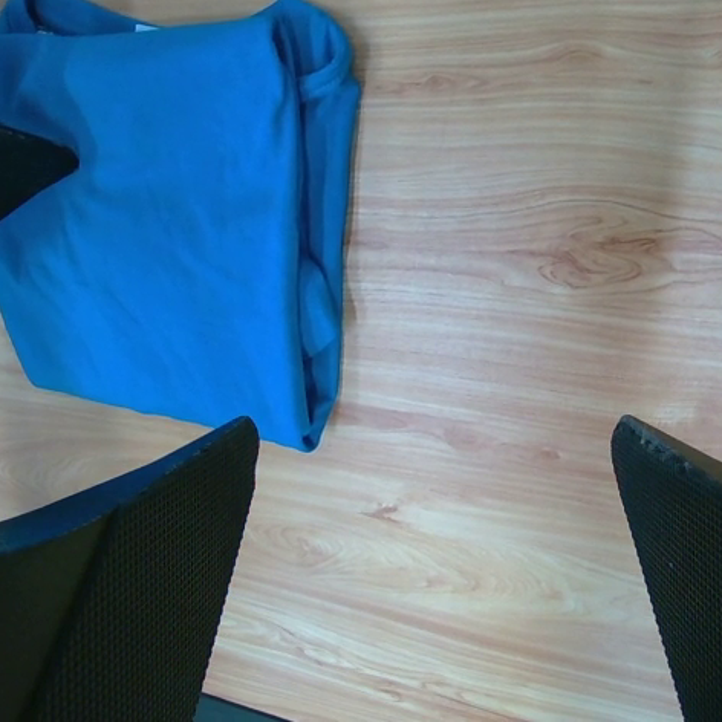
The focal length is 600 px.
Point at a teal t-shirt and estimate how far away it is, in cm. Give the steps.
Position in the image: (165, 285)
Endpoints: (147, 411), (159, 28)
Size in pixels = sqrt((159 - 147)^2 + (411 - 28)^2) = 383 px
Real size: about 21.0 cm
Distance = focal length * real size / size in pixels = 600 * 21.0 / 383 = 32.9 cm
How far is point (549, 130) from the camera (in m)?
0.265
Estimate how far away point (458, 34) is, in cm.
26.3
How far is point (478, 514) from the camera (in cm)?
33.9
